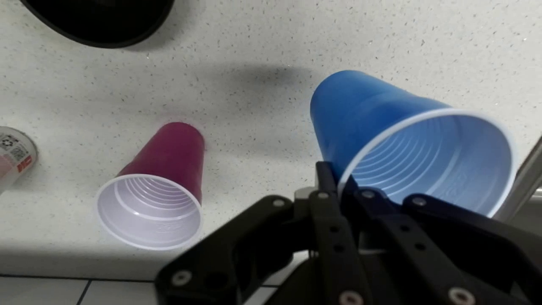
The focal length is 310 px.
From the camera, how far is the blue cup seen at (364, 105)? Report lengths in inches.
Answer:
6.4 in
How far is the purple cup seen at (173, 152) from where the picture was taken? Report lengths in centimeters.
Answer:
29.0 cm
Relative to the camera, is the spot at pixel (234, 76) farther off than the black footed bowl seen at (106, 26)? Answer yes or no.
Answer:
yes
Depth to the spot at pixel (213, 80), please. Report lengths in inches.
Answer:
12.8 in
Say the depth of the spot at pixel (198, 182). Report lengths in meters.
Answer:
0.291 m
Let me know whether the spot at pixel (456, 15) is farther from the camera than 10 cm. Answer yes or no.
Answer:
yes
